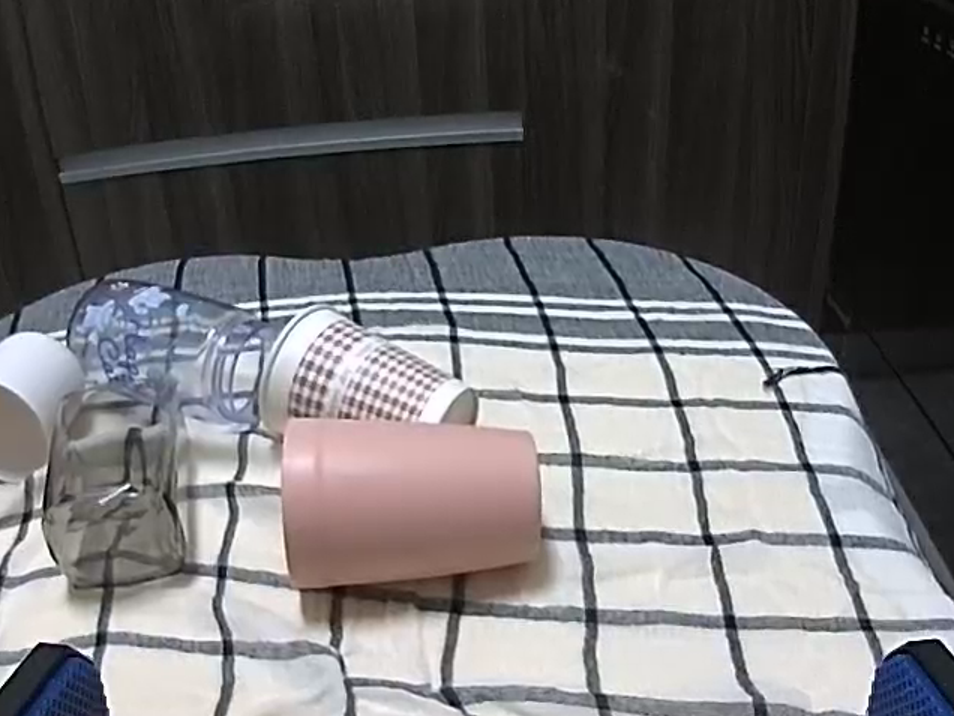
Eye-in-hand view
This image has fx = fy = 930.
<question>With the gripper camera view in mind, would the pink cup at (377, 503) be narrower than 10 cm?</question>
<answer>yes</answer>
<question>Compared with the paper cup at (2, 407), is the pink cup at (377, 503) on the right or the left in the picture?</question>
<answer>right</answer>
